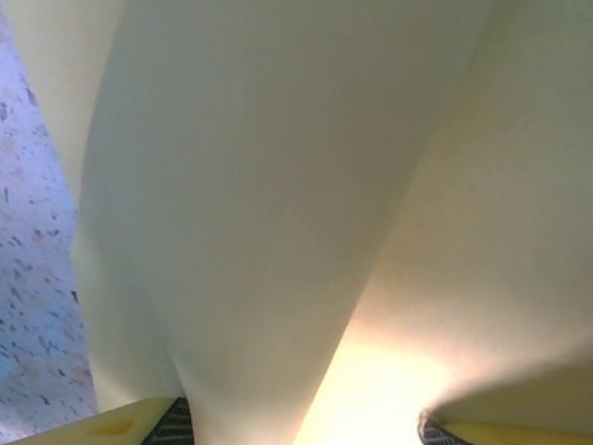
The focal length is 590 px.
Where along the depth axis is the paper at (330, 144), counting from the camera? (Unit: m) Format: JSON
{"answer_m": 0.069}
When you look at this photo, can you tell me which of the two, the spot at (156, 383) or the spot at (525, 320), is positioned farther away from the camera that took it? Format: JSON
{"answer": "spot at (156, 383)"}
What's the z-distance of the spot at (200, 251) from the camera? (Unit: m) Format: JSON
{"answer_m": 0.090}
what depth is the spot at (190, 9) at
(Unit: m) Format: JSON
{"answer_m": 0.067}
